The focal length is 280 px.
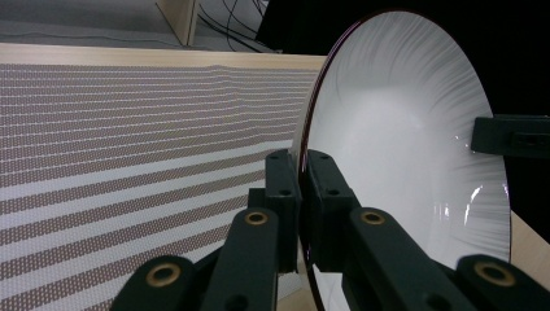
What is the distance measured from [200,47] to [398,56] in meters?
1.73

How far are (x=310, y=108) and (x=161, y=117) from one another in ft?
0.79

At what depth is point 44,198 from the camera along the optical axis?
0.20 metres

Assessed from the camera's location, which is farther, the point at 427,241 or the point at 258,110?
the point at 258,110

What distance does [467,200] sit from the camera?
18.9 cm

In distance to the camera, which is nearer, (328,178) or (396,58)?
(328,178)

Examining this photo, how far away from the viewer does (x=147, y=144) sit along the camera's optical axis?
0.27 m

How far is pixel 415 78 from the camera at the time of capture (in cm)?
17.5

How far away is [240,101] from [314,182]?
295mm

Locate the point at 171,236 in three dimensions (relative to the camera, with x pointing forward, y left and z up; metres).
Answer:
(0.217, 0.080, -0.062)

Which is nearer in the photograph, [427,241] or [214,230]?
[427,241]

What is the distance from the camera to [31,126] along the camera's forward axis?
238 millimetres

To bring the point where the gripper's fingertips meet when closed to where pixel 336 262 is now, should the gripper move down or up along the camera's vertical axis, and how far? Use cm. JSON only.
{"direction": "down", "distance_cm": 2.2}

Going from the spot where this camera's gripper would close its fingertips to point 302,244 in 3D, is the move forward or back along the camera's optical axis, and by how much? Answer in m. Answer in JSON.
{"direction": "back", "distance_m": 0.027}

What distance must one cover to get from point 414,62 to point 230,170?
18.6 cm

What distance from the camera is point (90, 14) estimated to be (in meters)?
1.54

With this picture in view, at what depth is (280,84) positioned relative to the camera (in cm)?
43.0

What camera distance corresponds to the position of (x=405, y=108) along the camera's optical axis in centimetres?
18.0

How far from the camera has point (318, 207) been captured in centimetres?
7.9

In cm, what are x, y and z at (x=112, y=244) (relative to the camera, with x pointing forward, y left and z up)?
(19.8, 11.5, -6.3)

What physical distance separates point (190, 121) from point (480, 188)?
0.27 meters

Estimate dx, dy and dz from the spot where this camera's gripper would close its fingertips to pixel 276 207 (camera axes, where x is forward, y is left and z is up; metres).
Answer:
(-0.035, 0.009, -0.007)

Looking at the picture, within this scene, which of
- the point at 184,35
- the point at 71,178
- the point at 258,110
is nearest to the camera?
the point at 71,178

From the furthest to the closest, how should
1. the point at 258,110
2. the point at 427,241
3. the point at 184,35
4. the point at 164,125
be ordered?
1. the point at 184,35
2. the point at 258,110
3. the point at 164,125
4. the point at 427,241

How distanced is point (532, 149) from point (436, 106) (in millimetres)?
60

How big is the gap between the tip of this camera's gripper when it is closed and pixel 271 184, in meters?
0.03

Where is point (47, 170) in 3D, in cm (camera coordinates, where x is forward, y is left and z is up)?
(21.7, 17.7, -1.1)
